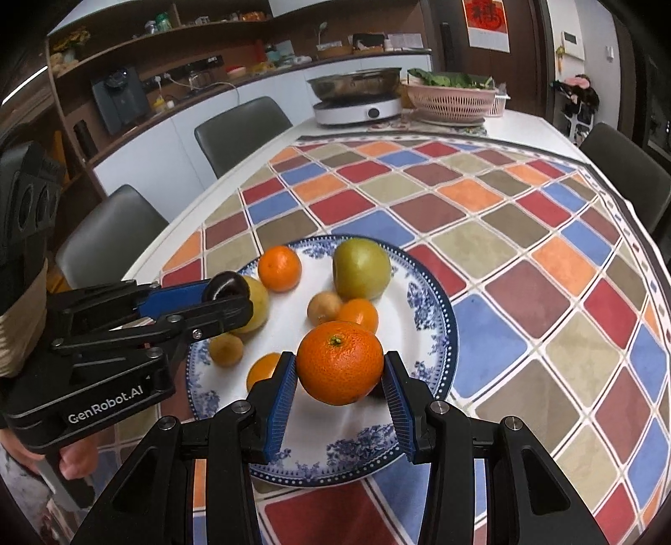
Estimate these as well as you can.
1. How far off is the steel pot @ column 378, row 82 from whoever took this picture? Roughly is fine.
46 centimeters
2. Say which is more distant from the camera: the blue-and-white plate @ column 331, row 445 or the orange @ column 339, row 358.
The blue-and-white plate
3. Confirm or deny: the orange @ column 339, row 358 is wider than 2 centimeters. (Y/N)
Y
